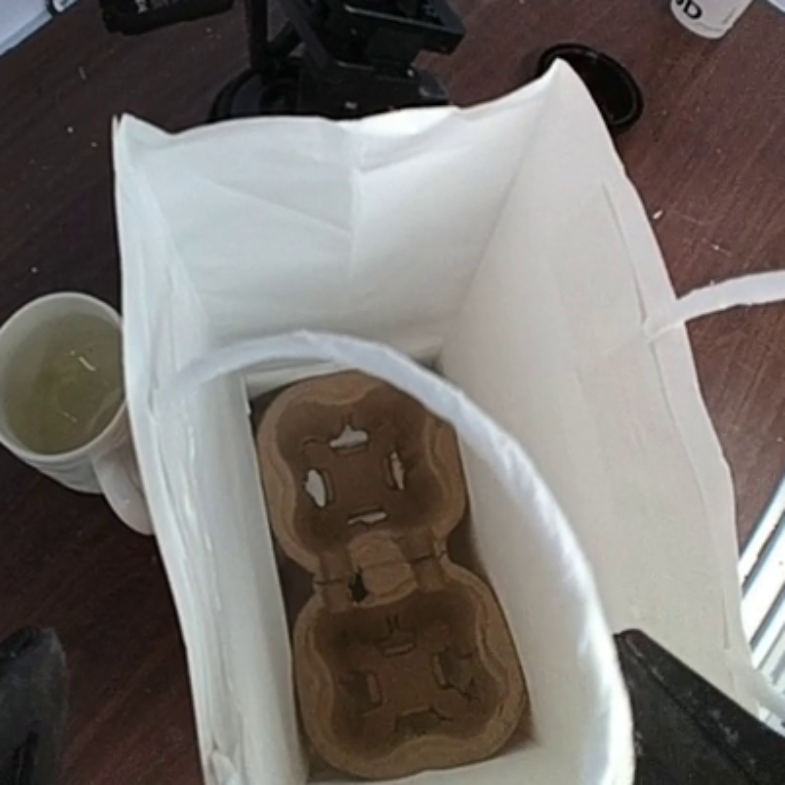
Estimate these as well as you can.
Prompt: how far do the fingers have to go forward to get to the cream handled mug
I need it in inches.
Response: 10.1

Prompt: The gripper needs to line up with the cream handled mug; what side-to-side move does that take, in inches?
Response: left 6.3

